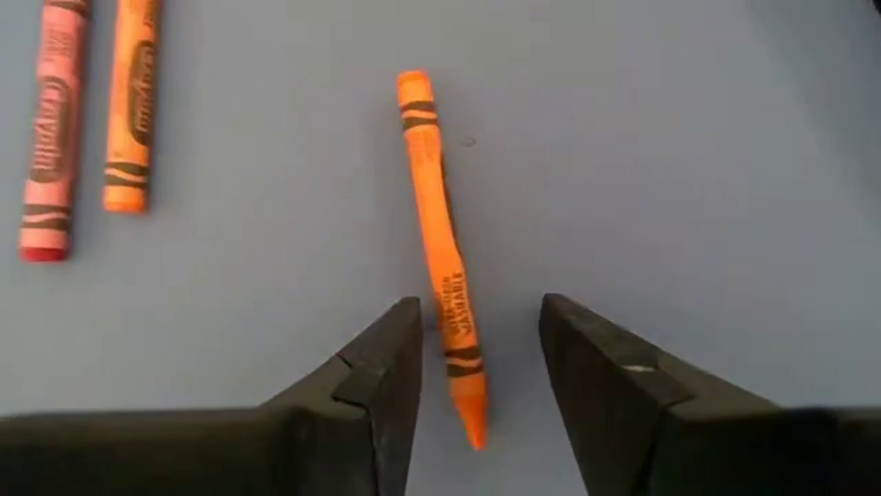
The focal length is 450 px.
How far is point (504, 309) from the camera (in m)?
0.112
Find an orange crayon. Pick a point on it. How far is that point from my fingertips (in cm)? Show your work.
Where the fingertips would meet: at (481, 324), depth ≈ 10.9 cm
Orange crayon: at (465, 374), depth ≈ 10.3 cm
Forward = object depth − fingertip depth = 10.3 − 10.9 = -0.6 cm
Right of the fingertips ≈ -0.4 cm
Down from the fingertips ≈ 1.0 cm
Distance = √(forward² + right² + down²) = √((-0.6)² + (-0.4)² + 1.0²) = 1.2 cm
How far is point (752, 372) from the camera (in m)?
0.105
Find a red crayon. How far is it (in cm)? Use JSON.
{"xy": [44, 234], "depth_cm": 11.5}
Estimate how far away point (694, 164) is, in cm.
11.1
